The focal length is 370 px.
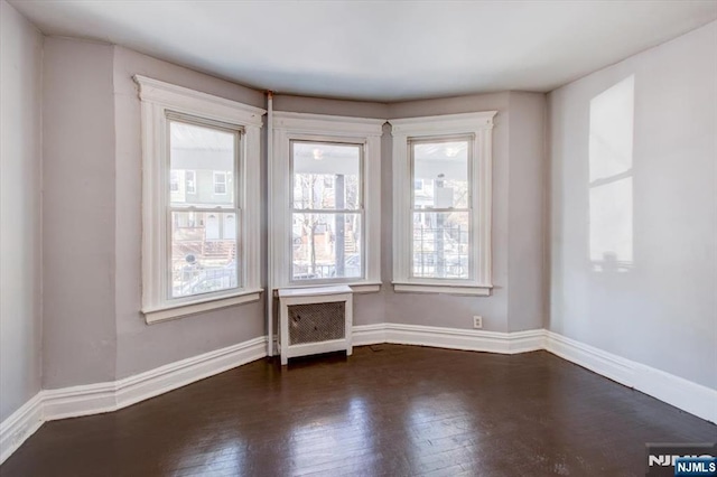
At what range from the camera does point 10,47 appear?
7.04 ft

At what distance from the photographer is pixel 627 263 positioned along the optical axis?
296cm

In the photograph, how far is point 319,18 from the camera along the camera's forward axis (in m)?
2.31

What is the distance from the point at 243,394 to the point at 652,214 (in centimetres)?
337

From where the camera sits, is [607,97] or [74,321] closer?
[74,321]

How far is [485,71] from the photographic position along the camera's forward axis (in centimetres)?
314

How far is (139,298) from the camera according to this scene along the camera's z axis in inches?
109

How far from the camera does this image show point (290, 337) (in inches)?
137

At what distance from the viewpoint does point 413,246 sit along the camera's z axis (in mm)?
3998

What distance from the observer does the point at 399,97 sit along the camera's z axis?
3830 millimetres

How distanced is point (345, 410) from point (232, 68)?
2.83 meters

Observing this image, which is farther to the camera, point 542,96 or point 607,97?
point 542,96

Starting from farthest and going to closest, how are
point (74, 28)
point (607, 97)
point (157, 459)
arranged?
point (607, 97) > point (74, 28) > point (157, 459)

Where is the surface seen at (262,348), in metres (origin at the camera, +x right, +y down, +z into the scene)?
(-0.95, 1.09, 3.65)

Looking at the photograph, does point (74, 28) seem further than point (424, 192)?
No

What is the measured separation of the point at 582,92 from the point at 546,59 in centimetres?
67

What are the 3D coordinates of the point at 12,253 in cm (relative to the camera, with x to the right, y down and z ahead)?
(-204, 9, 218)

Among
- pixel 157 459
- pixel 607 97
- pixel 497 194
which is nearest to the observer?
pixel 157 459

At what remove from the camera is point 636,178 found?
2869mm

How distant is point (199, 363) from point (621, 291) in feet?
11.7

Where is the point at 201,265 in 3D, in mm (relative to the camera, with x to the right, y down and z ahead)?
(-1371, 239, 3209)

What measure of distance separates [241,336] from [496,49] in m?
3.25

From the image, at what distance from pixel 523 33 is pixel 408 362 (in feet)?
9.20
